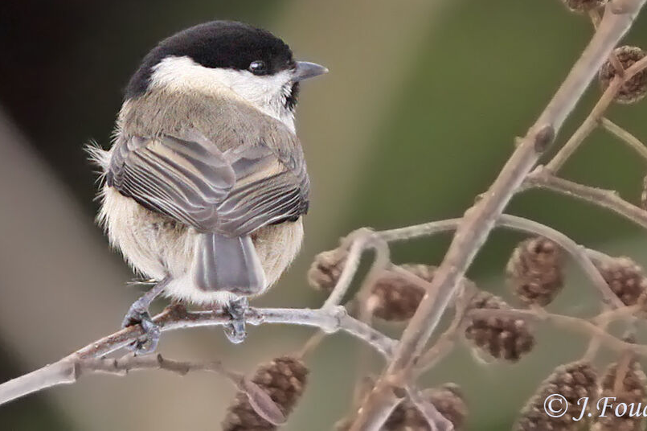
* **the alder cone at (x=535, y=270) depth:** 30.9 cm
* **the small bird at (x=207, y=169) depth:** 32.5 cm
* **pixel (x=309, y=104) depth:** 40.3 cm
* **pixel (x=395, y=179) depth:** 40.0 cm
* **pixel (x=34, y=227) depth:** 39.5 cm
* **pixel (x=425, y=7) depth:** 41.8 cm
